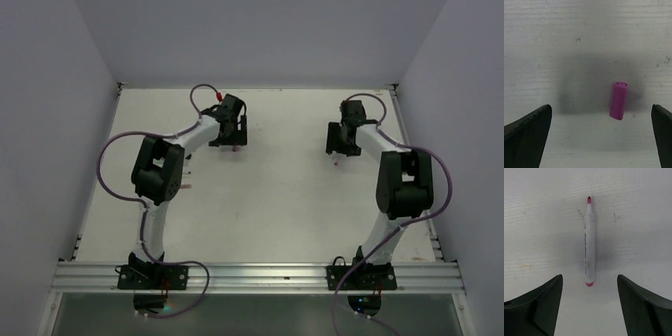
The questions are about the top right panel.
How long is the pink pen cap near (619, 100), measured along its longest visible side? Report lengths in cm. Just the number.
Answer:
3.3
